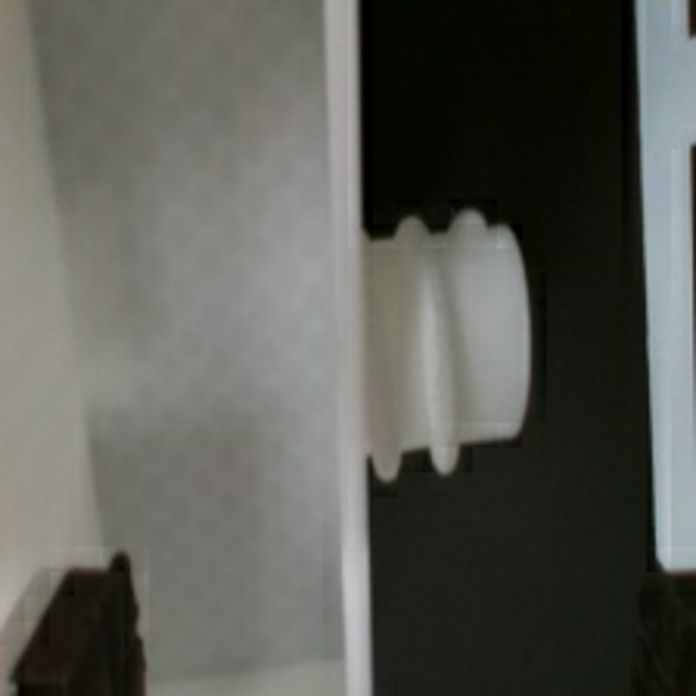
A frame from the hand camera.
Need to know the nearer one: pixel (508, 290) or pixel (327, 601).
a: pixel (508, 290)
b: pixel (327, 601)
a
